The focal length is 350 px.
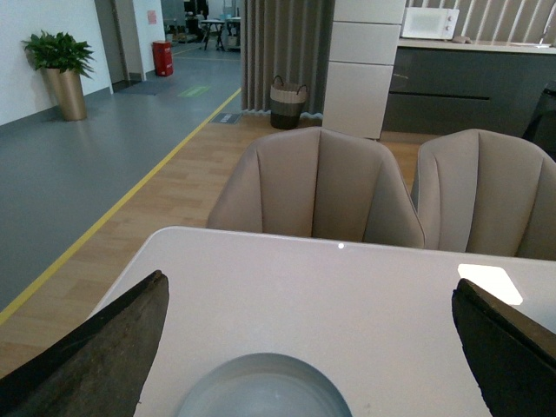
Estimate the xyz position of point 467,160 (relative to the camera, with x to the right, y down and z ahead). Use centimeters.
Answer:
(43.5, -12.2, 78.7)

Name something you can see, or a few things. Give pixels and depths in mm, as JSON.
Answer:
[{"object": "plate", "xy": [260, 391], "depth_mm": 429}]

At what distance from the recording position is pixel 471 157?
788mm

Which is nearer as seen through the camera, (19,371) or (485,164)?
(19,371)

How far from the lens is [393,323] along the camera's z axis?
538 mm

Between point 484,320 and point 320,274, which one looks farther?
point 320,274

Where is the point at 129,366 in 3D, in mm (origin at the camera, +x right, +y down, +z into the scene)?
(-34, 35, 78)

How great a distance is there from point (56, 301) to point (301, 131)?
1349 millimetres

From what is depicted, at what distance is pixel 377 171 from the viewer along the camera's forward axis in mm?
760

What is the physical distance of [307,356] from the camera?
0.478 meters

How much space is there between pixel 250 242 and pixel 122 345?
679 mm

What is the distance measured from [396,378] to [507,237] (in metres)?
0.550

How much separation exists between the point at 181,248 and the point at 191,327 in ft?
0.721

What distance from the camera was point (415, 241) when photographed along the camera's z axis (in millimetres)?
749

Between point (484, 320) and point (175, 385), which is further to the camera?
point (175, 385)

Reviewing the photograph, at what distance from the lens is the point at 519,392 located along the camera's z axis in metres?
0.073

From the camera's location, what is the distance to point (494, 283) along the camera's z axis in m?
0.651

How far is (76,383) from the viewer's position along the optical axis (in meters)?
0.061
